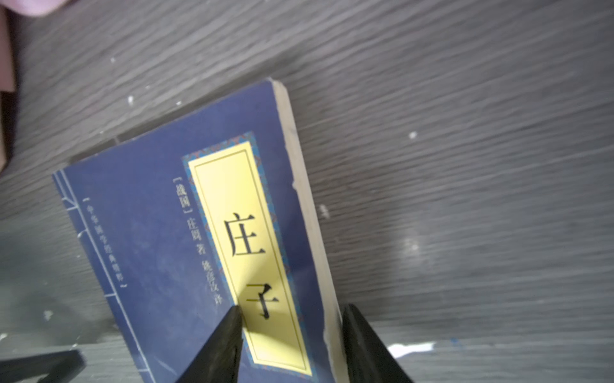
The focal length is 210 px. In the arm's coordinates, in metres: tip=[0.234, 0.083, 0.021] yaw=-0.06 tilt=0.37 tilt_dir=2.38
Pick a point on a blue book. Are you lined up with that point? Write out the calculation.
Blue book: pixel (190, 208)
Where the gripper would land: (292, 315)
Gap right in the picture ≈ -0.040 m
Gap up in the picture ≈ 0.046 m
Picture right, in the arm's axes = (cos(yaw), sin(yaw)) = (cos(-0.06), sin(-0.06)) = (0.998, -0.060)
Picture up, in the arm's axes = (-sin(yaw), cos(yaw)) = (0.060, 0.998)
Move = gap right * picture right + gap up * picture up = -0.040 * (0.998, -0.060) + 0.046 * (0.060, 0.998) = (-0.037, 0.048) m
Target = tip + move = (0.234, 0.083) + (-0.037, 0.048) = (0.197, 0.131) m
Distance to move = sqrt((-0.037)^2 + 0.048^2) = 0.061 m
Lined up (within 0.02 m)? 0.061 >= 0.02, so no
